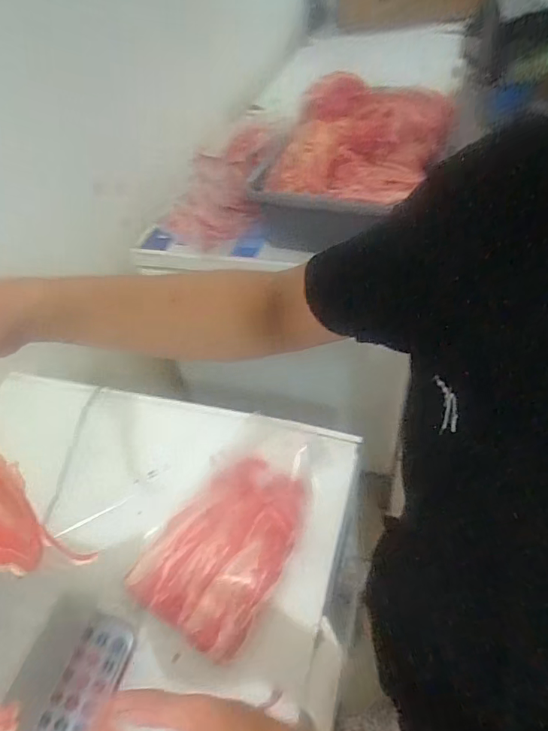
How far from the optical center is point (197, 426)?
0.77m

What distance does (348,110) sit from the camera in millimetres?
950

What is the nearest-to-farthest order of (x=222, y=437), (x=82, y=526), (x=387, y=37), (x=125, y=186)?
(x=82, y=526)
(x=222, y=437)
(x=125, y=186)
(x=387, y=37)

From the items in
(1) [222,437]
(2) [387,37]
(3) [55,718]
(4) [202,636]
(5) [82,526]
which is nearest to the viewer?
(3) [55,718]

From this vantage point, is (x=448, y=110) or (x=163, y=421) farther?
(x=448, y=110)

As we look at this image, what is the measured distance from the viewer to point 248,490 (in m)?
0.63

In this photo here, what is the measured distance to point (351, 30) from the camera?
1.77 metres

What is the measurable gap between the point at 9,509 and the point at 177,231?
863 millimetres

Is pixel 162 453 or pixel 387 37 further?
pixel 387 37

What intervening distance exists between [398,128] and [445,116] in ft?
0.44

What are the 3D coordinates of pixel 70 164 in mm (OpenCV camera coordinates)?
(-416, -410, 976)

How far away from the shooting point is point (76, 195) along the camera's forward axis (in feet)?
3.52

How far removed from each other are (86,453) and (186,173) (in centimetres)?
76.9

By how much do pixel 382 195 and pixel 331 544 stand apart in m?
0.63

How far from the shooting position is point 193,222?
1.09m

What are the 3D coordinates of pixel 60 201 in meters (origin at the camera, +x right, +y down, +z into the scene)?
(-0.479, -0.366, 1.069)

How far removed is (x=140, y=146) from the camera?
1.03 m

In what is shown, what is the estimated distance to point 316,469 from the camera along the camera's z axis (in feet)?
2.17

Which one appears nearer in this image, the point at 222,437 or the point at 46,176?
the point at 222,437

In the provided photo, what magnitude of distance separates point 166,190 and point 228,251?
26.6cm

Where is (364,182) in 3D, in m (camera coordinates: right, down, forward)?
(0.174, -0.353, 0.914)

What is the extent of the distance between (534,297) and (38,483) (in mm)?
777

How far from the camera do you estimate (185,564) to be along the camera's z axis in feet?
1.86
